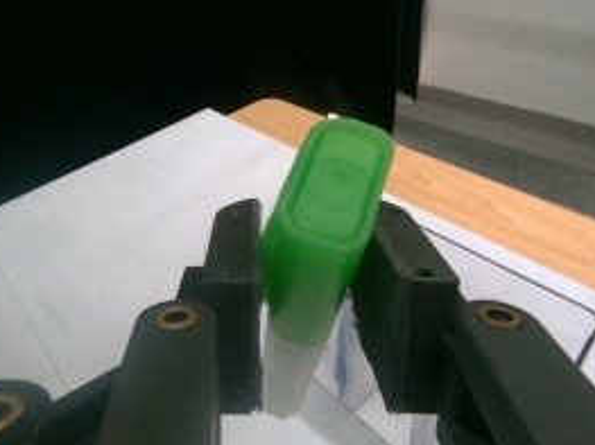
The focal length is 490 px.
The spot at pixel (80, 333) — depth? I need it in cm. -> It's 34.8 cm away.
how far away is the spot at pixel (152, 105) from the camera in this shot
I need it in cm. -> Somewhere near 128.8 cm.
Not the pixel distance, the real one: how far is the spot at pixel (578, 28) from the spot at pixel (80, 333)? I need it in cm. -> About 158.4 cm apart.
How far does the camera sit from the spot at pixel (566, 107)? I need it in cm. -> Around 158.0 cm.
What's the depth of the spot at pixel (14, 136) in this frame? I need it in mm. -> 1066 mm, roughly.
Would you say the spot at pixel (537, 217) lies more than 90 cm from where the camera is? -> No.
